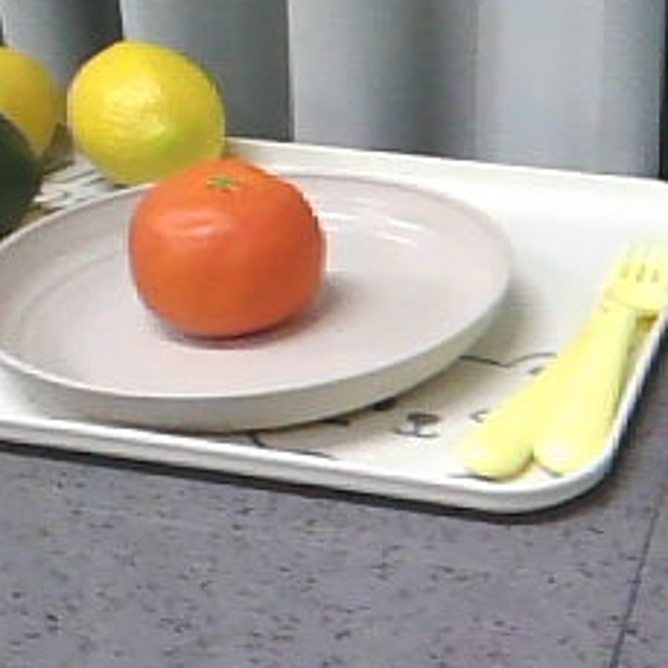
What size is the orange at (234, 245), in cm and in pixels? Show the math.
Actual size: about 6.8 cm
Edges: (136, 278), (316, 218)
Size in the image = sqrt((316 - 136)^2 + (278 - 218)^2) = 190 px
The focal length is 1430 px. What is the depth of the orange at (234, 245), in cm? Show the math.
Distance = focal length * actual size / size in the image = 1430 * 6.8 / 190 = 51.2 cm
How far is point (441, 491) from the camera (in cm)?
44.6
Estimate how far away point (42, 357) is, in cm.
53.0
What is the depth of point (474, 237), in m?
0.59
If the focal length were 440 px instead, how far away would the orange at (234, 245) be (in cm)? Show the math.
Distance = focal length * actual size / size in the image = 440 * 6.8 / 190 = 15.7 cm
